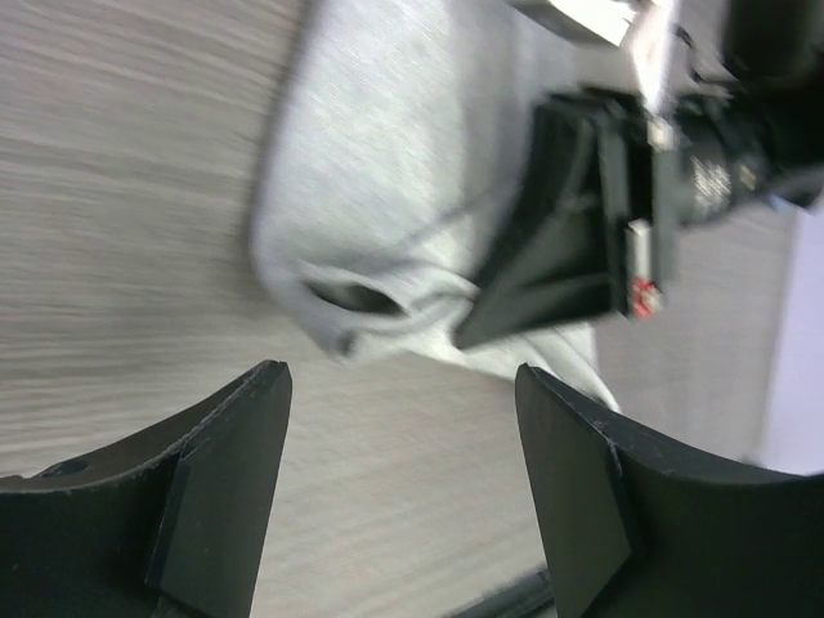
Counting only the direction the gripper points, the cloth at (395,161) is ahead of the jaw tips by 12 cm.
